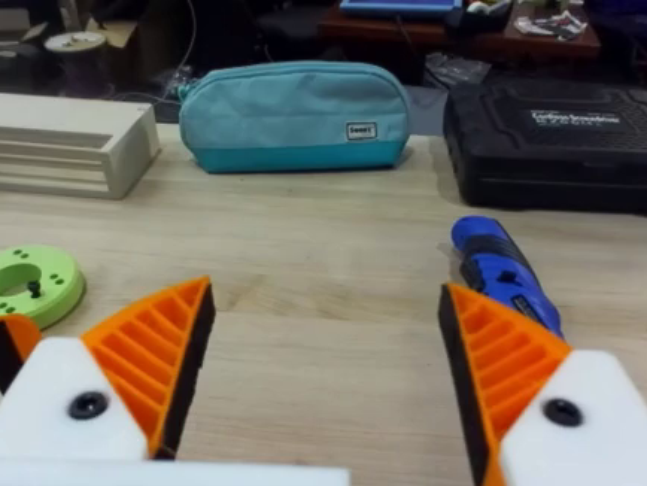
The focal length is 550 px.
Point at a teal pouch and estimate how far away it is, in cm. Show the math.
Position in the image: (289, 117)
Endpoints: (179, 119), (407, 113)
Size in the image = √((407 - 179)² + (119 - 113)²) = 228 px
Real size ≈ 23.5 cm
Depth = focal length × real size / size in the image = 550 × 23.5 / 228 = 56.7 cm
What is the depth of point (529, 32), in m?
1.32
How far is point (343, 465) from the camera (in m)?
0.31
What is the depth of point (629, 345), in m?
0.39
